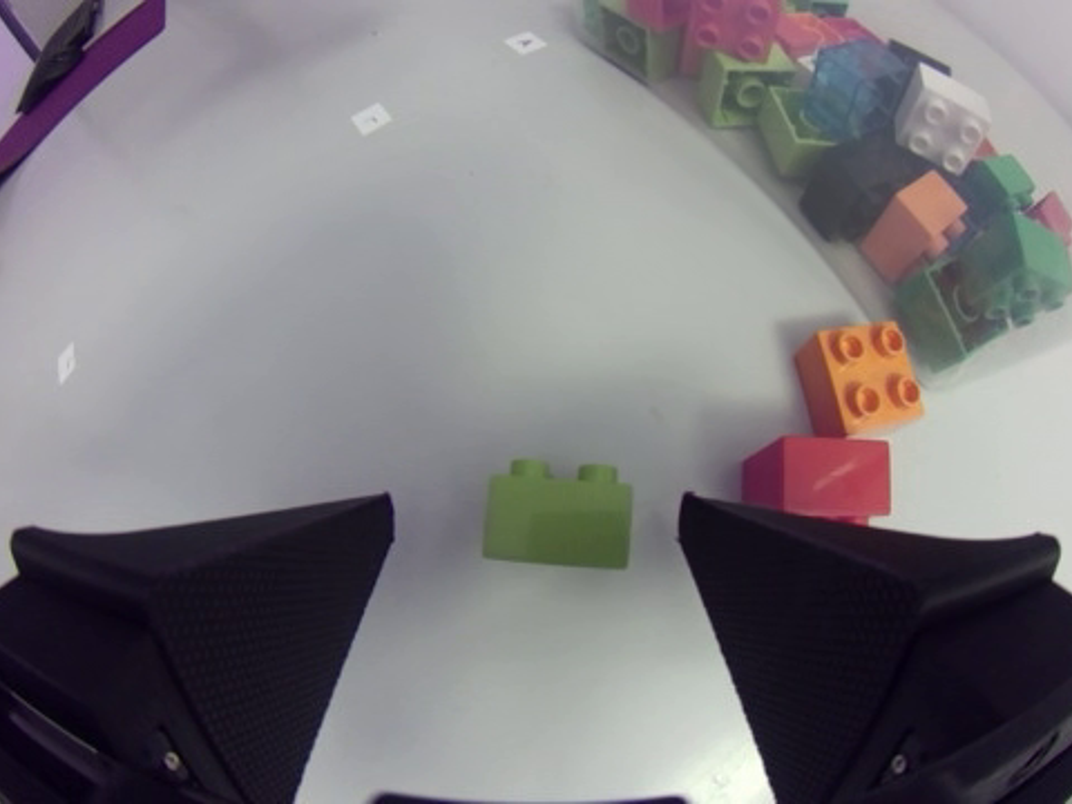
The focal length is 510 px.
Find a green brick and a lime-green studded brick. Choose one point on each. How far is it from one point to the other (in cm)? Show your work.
Green brick: at (793, 137), depth ≈ 13.3 cm
Lime-green studded brick: at (559, 521), depth ≈ 10.7 cm
Difference in the image plane ≈ 13.0 cm
Depth difference = 13.3 − 10.7 = 2.6 cm
Distance = √(difference in the image plane² + depth difference²) = √(13.0² + 2.6²) = 13.3 cm
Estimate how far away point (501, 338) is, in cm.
15.6
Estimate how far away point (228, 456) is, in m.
0.150
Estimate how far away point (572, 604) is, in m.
0.129
